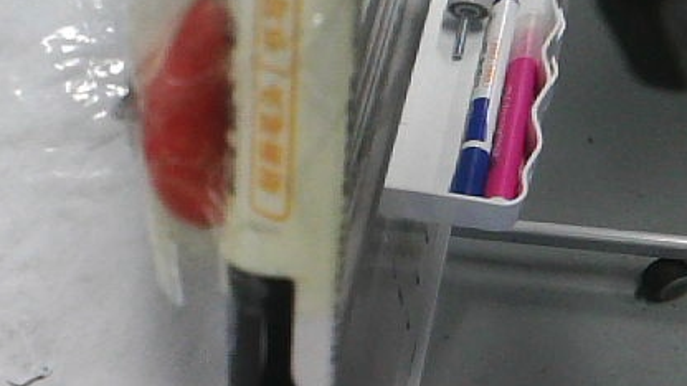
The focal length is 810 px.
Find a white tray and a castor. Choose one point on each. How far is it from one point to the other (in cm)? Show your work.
White tray: at (484, 99), depth ≈ 42.2 cm
Castor: at (666, 281), depth ≈ 106.5 cm
Difference in the image plane ≈ 41.1 cm
Depth difference = 106.5 - 42.2 = 64.3 cm
Total distance = √(difference in the image plane² + depth difference²) = √(41.1² + 64.3²) = 76.3 cm
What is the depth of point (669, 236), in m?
1.068
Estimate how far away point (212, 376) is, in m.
0.207
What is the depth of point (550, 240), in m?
1.098
